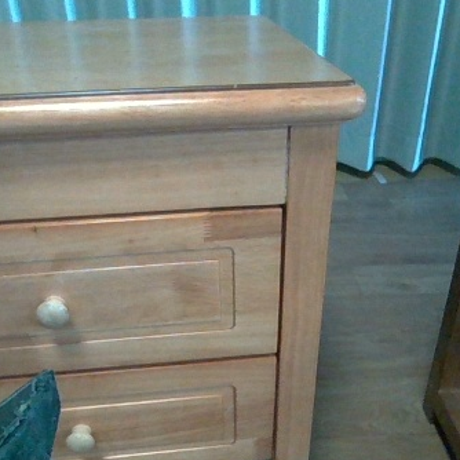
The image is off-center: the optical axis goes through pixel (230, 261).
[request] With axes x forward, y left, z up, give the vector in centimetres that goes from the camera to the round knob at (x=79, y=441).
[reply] (50.0, 13.9, -16.5)
